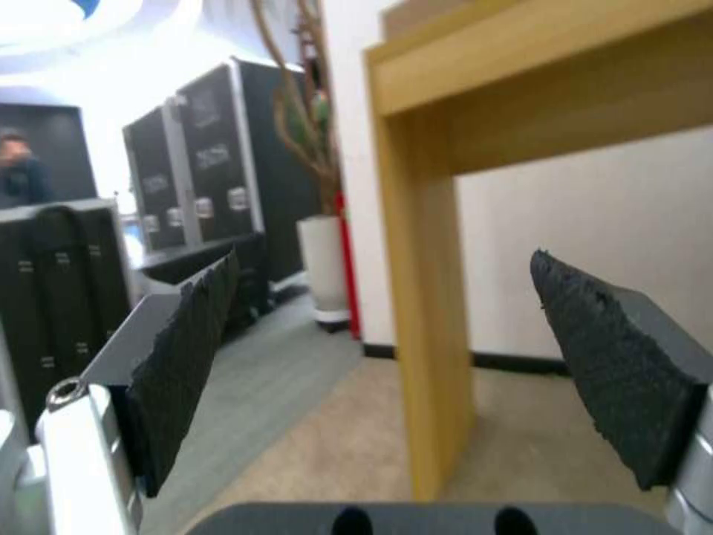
the spot at column 353, row 212 observed depth (metres): 1.54
the spot at column 278, row 270 observed depth (metres): 2.61
the spot at column 510, row 310 observed depth (metres): 1.25
the spot at column 166, row 194 observed depth (metres): 2.56
the spot at column 506, row 21 observed depth (metres): 0.53
